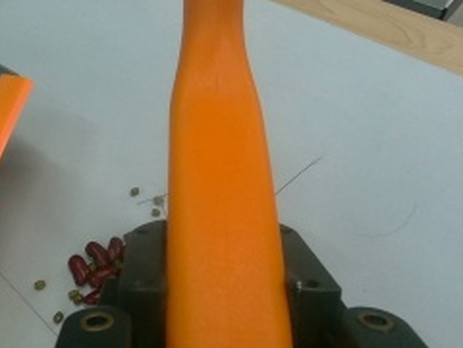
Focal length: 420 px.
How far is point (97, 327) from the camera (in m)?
0.071
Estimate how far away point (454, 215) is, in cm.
21.6
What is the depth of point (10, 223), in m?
0.225
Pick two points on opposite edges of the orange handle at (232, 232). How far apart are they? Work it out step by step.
Real span ≈ 2.3 cm
Edge pixels: (168, 232), (278, 232)
Span in pixels = 278 − 168 = 110 px
